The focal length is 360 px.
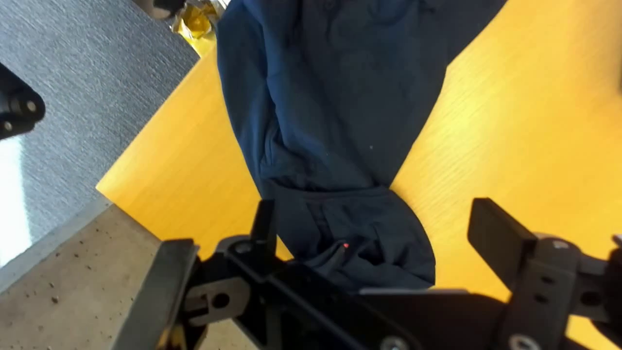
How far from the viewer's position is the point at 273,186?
427 millimetres

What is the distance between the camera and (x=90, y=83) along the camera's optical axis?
1154 mm

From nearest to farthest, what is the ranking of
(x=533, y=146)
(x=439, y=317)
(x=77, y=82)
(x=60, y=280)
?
1. (x=439, y=317)
2. (x=60, y=280)
3. (x=533, y=146)
4. (x=77, y=82)

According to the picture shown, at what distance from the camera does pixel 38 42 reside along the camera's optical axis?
1.11 meters

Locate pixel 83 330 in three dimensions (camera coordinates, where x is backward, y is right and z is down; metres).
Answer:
(-0.346, -0.220, 0.151)

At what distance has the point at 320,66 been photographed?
0.39m

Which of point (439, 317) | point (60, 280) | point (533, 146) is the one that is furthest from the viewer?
point (533, 146)

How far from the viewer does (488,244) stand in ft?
0.46

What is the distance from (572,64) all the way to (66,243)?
0.60 meters

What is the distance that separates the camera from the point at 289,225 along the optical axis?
442mm

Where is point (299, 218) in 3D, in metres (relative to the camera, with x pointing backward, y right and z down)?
(-0.437, -0.014, 0.054)

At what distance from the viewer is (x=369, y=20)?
0.37 meters

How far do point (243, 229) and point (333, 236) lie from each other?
124 millimetres

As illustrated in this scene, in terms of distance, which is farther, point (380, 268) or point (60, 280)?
point (380, 268)

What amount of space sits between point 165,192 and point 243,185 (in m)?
0.10

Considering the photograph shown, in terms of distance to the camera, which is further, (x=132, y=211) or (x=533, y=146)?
(x=132, y=211)

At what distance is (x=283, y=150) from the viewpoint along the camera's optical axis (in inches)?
16.17

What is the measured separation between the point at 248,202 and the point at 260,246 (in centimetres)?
35.9

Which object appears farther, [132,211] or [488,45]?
[132,211]

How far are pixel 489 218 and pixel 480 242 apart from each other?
13 mm

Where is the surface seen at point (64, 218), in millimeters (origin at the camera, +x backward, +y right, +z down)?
(-1338, -921, 163)

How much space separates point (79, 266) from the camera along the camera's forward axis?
0.39 metres

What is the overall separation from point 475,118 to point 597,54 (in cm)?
13.9
